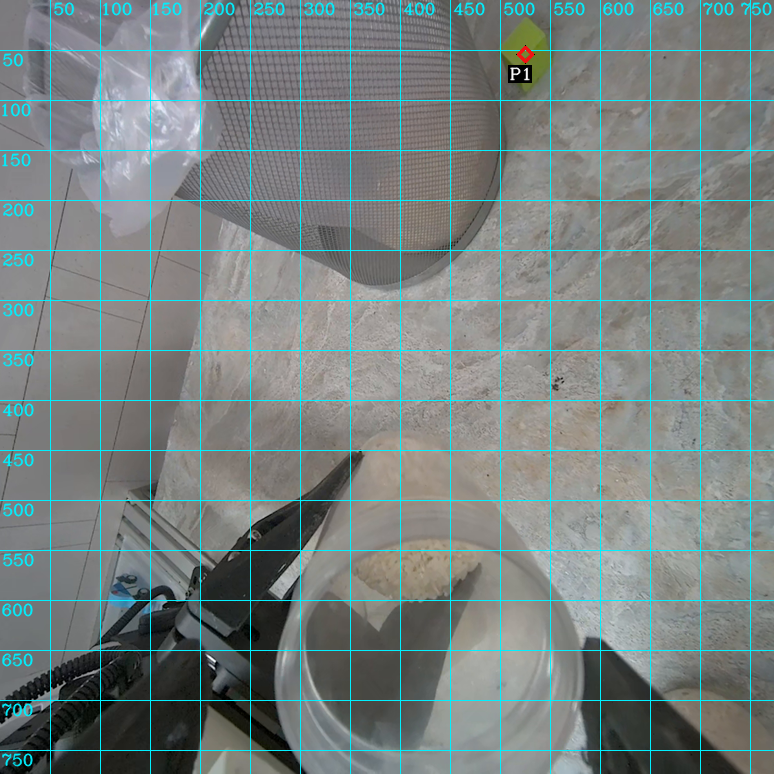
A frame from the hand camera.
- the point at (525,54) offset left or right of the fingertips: 11.7 cm to the right.
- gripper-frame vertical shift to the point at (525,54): 17.7 cm up.
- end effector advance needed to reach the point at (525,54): 39.6 cm.
